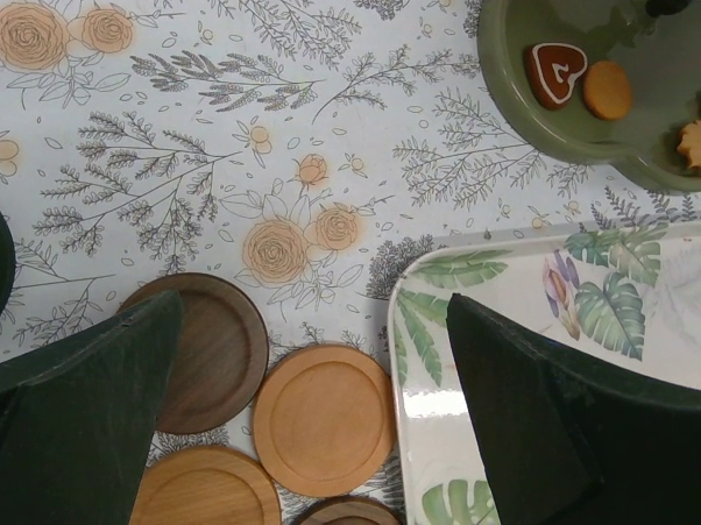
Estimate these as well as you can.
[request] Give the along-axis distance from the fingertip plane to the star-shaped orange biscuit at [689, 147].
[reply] It's 19.2 centimeters.
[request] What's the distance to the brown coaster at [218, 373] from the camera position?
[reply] 25.8 centimeters or so.
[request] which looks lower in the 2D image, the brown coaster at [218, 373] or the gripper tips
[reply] The brown coaster at [218, 373] is lower in the 2D image.
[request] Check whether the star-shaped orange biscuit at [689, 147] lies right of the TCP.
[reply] yes
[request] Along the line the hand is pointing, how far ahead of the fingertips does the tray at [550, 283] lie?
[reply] 10.1 centimeters.
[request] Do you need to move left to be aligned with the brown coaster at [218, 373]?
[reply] yes
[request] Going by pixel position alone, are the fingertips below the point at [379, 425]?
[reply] No.
